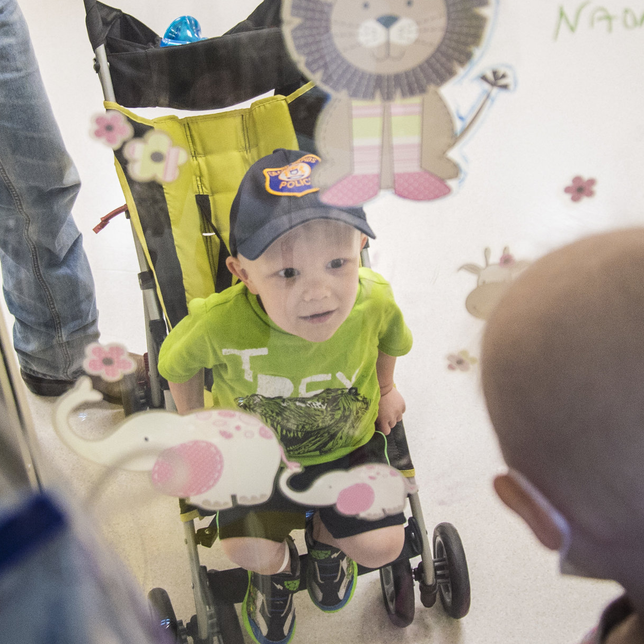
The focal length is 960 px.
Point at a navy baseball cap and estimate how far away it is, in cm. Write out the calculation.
Pixel: (281, 202)
Endpoints: (231, 217), (362, 209)
Size in pixels = √((362 - 231)² + (217 - 209)²) = 131 px
True size ≈ 16.0 cm
Depth = focal length · true size / size in pixels = 960 · 16.0 / 131 = 117.3 cm
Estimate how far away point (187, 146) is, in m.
1.197
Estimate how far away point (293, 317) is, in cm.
122.6
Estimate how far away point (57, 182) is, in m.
1.347
